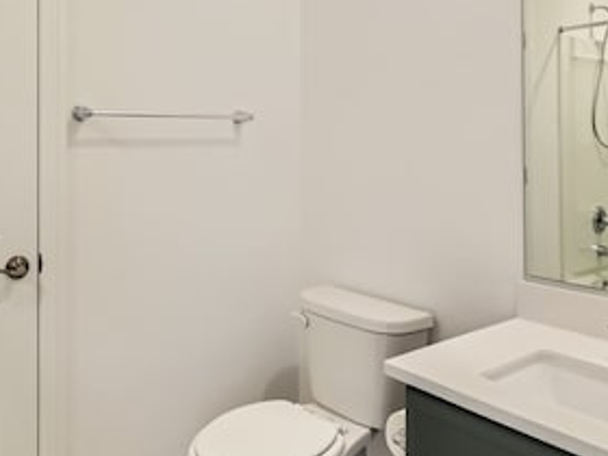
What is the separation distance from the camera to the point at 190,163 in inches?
79.9

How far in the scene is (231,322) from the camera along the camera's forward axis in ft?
7.36

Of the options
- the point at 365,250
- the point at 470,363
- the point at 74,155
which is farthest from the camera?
the point at 365,250

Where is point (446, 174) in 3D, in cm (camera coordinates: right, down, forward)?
(40, -17, 193)

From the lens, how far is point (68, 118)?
170cm

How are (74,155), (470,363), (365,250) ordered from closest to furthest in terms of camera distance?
1. (470,363)
2. (74,155)
3. (365,250)

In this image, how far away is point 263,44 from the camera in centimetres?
218

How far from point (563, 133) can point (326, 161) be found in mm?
801

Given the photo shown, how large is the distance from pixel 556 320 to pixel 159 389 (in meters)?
1.18

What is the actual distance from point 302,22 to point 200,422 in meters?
1.47

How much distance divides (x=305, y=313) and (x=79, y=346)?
0.73 m

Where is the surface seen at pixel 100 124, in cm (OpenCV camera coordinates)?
(-62, -31, 178)

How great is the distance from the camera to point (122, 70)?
5.94 ft

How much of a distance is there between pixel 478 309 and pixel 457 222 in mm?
246

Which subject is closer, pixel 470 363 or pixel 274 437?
pixel 470 363

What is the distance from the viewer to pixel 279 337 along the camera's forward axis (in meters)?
2.41

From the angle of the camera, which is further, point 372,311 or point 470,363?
point 372,311

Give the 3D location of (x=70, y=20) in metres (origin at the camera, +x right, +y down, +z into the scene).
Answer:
(-0.68, -0.60, 1.66)

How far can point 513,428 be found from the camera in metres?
1.26

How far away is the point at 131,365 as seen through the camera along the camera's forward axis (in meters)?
1.98

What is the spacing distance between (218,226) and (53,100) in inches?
28.9

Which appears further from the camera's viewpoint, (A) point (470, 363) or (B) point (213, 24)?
(B) point (213, 24)

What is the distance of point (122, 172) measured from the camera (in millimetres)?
1863
